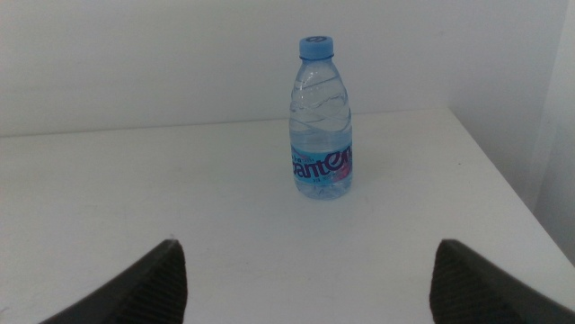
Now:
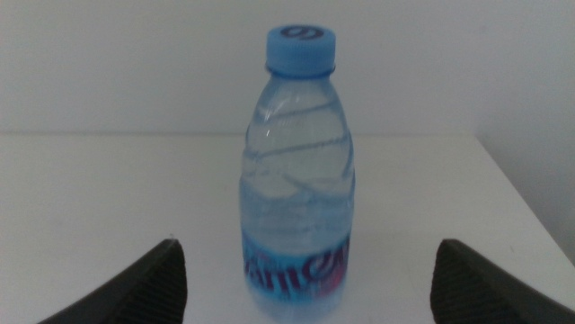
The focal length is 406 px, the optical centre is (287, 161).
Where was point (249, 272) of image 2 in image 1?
[296, 170]
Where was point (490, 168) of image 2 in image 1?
[454, 125]
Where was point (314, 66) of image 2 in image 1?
[323, 53]
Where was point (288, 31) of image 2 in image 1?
[309, 39]
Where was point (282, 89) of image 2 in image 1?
[308, 68]
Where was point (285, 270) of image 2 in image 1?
[315, 162]
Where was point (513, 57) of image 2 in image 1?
[465, 48]
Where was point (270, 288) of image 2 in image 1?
[309, 175]
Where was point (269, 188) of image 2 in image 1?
[305, 117]
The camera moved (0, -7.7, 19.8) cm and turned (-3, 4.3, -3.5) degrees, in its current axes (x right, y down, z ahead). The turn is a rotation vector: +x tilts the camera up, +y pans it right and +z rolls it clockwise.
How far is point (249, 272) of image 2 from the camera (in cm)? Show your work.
Same point in image 1: (296, 170)
Lens distortion: small
With the camera's turn undone = (296, 170) rotated by (3, -4.3, 3.5) degrees = (266, 148)
Parallax in y = 148 − 272 = -124 px
Pixels from centre = 148 − 161 = -13 px
Depth = (focal length × move down − pixels from centre × move ahead) / parallax = (406 × (-7.7) − (-13) × 19.8) / (-124) = (-3126.2 − (-257.4)) / (-124) = -2868.8 / (-124) = 23.1 cm
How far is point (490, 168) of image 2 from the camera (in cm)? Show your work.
Same point in image 1: (454, 125)
Lens distortion: small
With the camera's turn undone = (454, 125) rotated by (3, -4.3, 3.5) degrees = (423, 114)
Parallax in x = 423 − 490 = -67 px
Pixels from centre = 423 − 287 = 136 px
Depth = (focal length × move right − pixels from centre × move ahead) / parallax = (406 × 0 − 136 × 19.8) / (-67) = (0 − 2692.8) / (-67) = -2692.8 / (-67) = 40.2 cm
